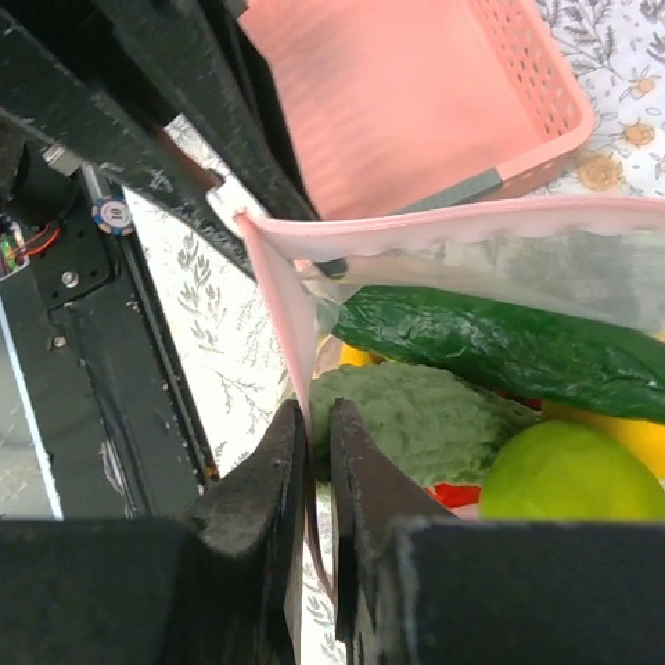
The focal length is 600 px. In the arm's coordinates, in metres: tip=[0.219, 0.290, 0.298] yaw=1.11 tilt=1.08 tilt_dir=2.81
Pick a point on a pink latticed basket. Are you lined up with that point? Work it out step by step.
Pink latticed basket: at (410, 97)
Going straight down, the gripper lands at: (420, 440)
Gap right in the image ~ 0.003 m
Gap up in the image ~ 0.267 m
Image right, in the arm's axes = (cos(yaw), sin(yaw)) = (cos(1.11), sin(1.11)) = (0.445, 0.896)
Image up, in the arm's axes = (-sin(yaw), cos(yaw)) = (-0.896, 0.445)
Move = gap right * image right + gap up * image up = 0.003 * (0.445, 0.896) + 0.267 * (-0.896, 0.445) = (-0.238, 0.122) m
Target = tip + move = (0.219, 0.290) + (-0.238, 0.122) = (-0.019, 0.412) m
Length of the move = sqrt((-0.238)**2 + 0.122**2) = 0.267 m
Lined up (within 0.02 m)? 0.267 >= 0.02, so no
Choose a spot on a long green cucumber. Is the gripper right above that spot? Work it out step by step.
Long green cucumber: at (534, 358)
Going straight down, the gripper lands at: (420, 440)
Gap right in the image ~ 0.056 m
Gap up in the image ~ 0.016 m
Image right, in the arm's axes = (cos(yaw), sin(yaw)) = (cos(1.11), sin(1.11)) = (0.445, 0.896)
Image up, in the arm's axes = (-sin(yaw), cos(yaw)) = (-0.896, 0.445)
Move = gap right * image right + gap up * image up = 0.056 * (0.445, 0.896) + 0.016 * (-0.896, 0.445) = (0.011, 0.057) m
Target = tip + move = (0.219, 0.290) + (0.011, 0.057) = (0.230, 0.347) m
Length of the move = sqrt(0.011**2 + 0.057**2) = 0.058 m
Lined up (within 0.02 m)? 0.058 >= 0.02, so no
